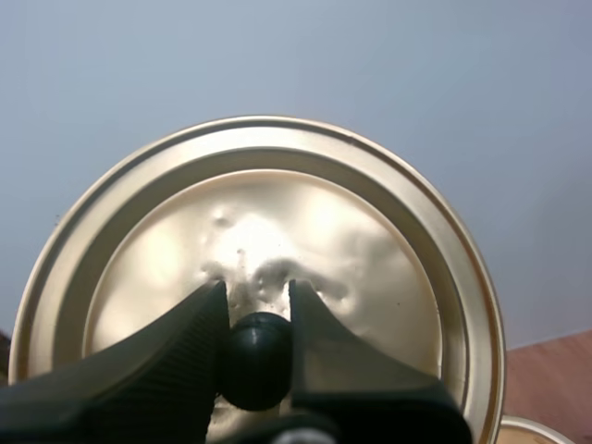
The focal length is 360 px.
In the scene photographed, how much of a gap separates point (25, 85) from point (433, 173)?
395 millimetres

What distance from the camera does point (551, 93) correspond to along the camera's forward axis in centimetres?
33.7

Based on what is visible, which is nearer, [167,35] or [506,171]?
[167,35]

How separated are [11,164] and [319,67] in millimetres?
318

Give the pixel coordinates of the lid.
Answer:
(361, 240)

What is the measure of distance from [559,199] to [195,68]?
0.401 m

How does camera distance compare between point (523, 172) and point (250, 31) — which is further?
point (523, 172)

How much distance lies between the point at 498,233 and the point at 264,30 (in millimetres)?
332

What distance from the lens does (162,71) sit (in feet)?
1.045

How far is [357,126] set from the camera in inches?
13.64

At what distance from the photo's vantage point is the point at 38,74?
31.6 centimetres

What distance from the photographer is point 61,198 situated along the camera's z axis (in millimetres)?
376

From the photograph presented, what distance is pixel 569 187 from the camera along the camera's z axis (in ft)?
1.263

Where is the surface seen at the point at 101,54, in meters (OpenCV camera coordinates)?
(-0.175, -0.145, 0.310)

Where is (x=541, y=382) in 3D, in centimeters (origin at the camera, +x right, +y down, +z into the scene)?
(31.8, 21.5, 47.3)

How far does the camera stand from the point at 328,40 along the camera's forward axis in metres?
0.310

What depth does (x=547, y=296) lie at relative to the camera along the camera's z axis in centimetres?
47.0

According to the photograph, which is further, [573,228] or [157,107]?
[573,228]
